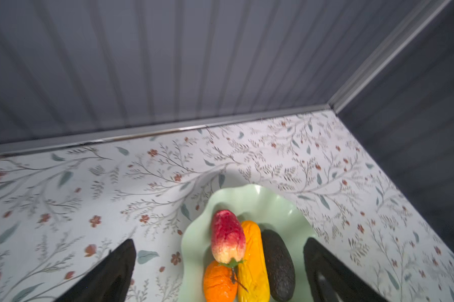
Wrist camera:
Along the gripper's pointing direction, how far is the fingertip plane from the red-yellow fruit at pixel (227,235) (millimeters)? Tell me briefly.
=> Close to 102 mm.
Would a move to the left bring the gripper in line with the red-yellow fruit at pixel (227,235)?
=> Nope.
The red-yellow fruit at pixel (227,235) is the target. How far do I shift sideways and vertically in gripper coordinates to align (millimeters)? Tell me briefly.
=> Go 13 mm to the right and 119 mm down.
